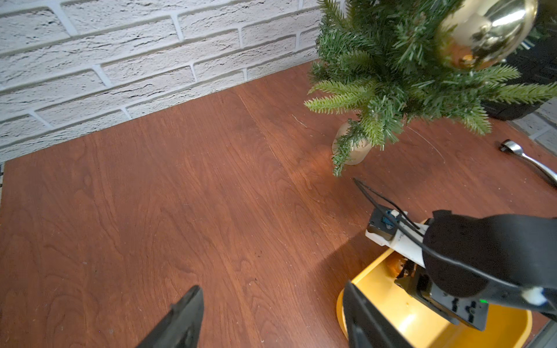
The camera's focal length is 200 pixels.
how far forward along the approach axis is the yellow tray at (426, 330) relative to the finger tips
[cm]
10.6 centimeters.
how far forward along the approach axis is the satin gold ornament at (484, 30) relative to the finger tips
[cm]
11.4 centimeters.
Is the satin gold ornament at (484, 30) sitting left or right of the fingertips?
My answer: right.
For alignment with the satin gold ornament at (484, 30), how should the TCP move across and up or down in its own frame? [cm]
Go 15.7 centimeters to the right and 11.5 centimeters up.
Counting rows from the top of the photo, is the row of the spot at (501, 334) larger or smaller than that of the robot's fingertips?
The row number is larger for the spot at (501, 334).
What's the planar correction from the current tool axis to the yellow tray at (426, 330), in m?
Aligning the claw with the yellow tray at (426, 330) in the end effector's frame takes 0.234 meters to the right and 0.241 meters down.
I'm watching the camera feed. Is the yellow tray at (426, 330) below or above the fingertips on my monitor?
In the image, the yellow tray at (426, 330) is below the fingertips.
